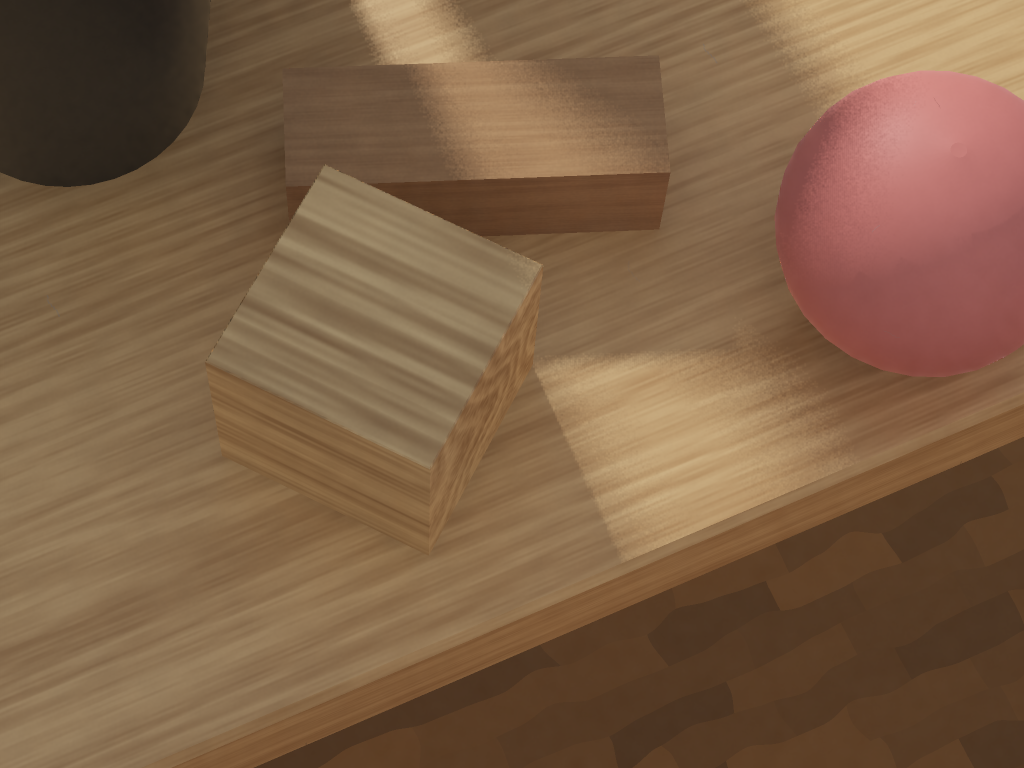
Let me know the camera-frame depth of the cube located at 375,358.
51.4 centimetres
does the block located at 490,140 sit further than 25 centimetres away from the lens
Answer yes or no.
Yes
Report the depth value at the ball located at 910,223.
51.9 centimetres
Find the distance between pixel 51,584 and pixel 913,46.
24.1 centimetres
